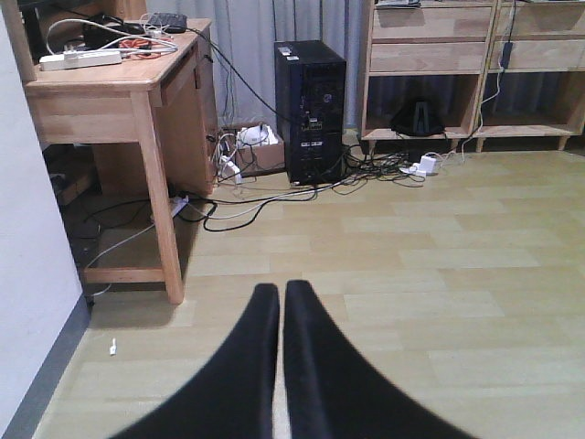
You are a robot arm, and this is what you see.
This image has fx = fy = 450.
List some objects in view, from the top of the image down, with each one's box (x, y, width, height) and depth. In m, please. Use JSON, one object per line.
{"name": "wooden shelf unit", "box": [359, 0, 226, 151], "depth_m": 2.233}
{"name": "white cable", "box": [46, 18, 132, 37], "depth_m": 1.446}
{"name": "wooden desk", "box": [25, 33, 192, 271], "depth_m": 1.305}
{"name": "black computer tower", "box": [274, 40, 72, 145], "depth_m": 1.954}
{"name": "white power strip", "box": [39, 50, 83, 21], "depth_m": 1.213}
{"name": "black bag", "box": [390, 99, 55, 38], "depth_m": 2.405}
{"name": "cardboard box", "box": [235, 133, 50, 44], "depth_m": 2.252}
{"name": "small white object", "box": [418, 155, 18, 20], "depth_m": 2.283}
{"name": "small white object", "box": [399, 163, 28, 14], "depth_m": 2.282}

